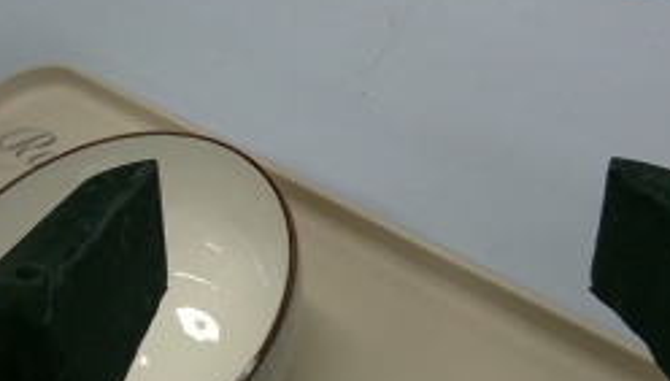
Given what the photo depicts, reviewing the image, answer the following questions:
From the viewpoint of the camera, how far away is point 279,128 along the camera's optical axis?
0.295 m

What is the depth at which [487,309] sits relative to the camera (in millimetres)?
218

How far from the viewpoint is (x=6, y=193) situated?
19.6 cm

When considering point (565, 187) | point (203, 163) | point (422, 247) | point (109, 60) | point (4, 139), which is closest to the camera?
point (203, 163)

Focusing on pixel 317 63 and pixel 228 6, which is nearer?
pixel 317 63

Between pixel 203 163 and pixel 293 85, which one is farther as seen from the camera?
pixel 293 85

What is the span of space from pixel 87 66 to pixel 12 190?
0.174m

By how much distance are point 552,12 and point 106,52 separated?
0.267 meters

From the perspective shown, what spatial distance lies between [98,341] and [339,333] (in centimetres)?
15.2

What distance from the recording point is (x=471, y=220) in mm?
246

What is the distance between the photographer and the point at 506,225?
24.3 centimetres

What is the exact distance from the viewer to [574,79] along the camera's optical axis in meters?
0.294

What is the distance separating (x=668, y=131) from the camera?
265mm

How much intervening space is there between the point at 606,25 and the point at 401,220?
17.3cm

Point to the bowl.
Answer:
(190, 279)

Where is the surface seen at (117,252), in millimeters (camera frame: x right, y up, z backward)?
(-29, -8, -79)

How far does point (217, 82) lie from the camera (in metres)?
0.324

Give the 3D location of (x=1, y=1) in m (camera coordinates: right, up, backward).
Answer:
(-0.242, 0.137, -0.414)
